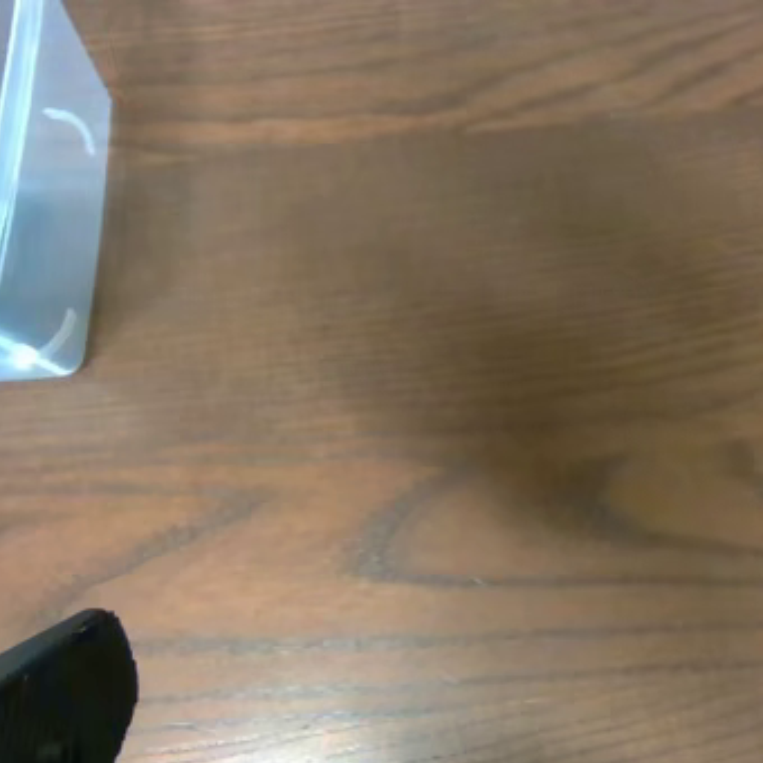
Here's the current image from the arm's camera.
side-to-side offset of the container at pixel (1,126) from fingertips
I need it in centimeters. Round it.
17 left
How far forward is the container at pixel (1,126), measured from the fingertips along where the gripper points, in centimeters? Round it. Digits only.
21
